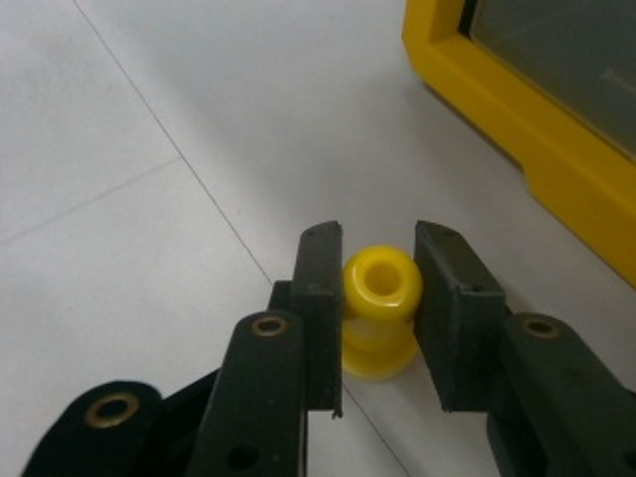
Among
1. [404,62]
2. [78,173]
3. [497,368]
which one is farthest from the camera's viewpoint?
[404,62]

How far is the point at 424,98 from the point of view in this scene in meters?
0.18

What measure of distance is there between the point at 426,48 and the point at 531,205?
0.07 m

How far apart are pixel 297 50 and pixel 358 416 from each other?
15.5 cm

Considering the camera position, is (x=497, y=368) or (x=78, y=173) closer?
(x=497, y=368)

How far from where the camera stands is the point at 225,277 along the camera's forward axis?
138 mm

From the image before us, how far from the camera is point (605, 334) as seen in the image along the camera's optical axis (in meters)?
0.12

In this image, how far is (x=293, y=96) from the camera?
17.9 cm

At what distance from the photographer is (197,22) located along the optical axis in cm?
20.6

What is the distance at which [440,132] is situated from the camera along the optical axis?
0.17m

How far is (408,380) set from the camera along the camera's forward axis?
0.12 m

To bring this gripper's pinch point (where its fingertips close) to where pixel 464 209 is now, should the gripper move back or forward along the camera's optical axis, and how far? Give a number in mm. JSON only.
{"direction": "forward", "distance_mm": 37}

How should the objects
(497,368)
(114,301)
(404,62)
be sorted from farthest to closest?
(404,62)
(114,301)
(497,368)

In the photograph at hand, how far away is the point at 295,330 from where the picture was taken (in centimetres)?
7.0

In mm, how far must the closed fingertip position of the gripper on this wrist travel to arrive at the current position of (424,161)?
65

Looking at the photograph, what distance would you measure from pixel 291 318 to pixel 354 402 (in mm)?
57

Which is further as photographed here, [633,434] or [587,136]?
[587,136]

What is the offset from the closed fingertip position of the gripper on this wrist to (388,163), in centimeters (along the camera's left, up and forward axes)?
(-1.2, 3.4, 4.8)

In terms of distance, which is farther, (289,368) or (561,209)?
(561,209)

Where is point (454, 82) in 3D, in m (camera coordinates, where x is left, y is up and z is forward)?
(-0.049, 0.057, 0.154)

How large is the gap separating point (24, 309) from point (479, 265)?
13.2 centimetres

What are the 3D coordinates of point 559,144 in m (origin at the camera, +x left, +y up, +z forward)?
(-0.076, 0.030, 0.131)

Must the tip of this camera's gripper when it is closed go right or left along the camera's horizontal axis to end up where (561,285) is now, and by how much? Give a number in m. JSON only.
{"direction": "right", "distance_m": 0.063}

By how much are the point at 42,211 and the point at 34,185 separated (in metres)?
0.01

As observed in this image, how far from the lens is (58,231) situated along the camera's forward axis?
148mm

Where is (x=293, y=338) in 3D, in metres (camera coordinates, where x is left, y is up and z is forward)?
(0.004, -0.016, 0.068)
